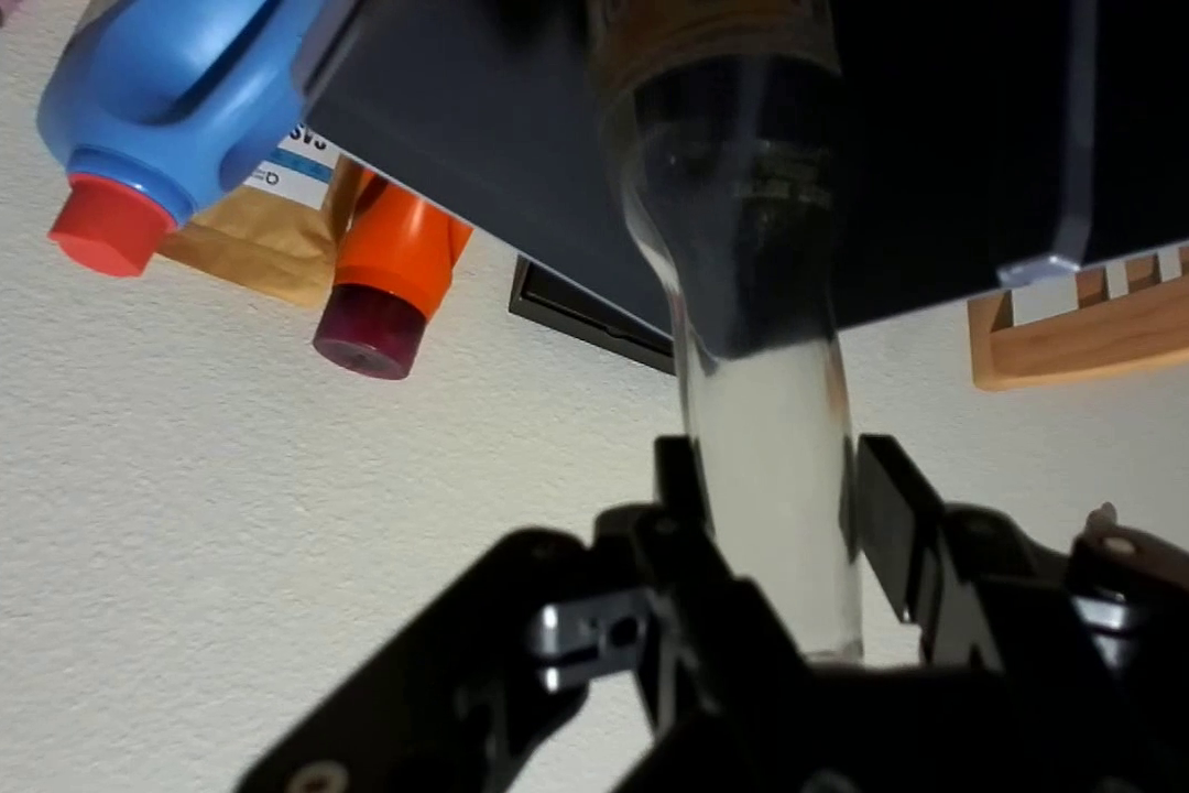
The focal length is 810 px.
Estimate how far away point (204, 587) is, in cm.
63.5
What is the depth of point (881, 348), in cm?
97.3
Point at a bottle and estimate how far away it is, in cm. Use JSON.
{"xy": [171, 100], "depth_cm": 44.4}
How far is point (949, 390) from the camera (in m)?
1.003
